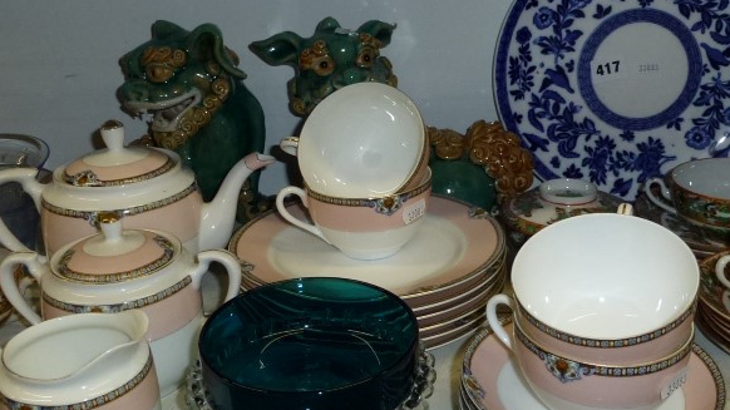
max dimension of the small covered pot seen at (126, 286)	14.9 centimeters
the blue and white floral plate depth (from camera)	94.9 centimeters
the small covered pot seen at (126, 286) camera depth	68.9 centimeters
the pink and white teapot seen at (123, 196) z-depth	75.7 centimeters
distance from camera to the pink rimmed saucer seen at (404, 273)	79.8 centimeters
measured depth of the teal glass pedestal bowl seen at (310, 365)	70.3 centimeters
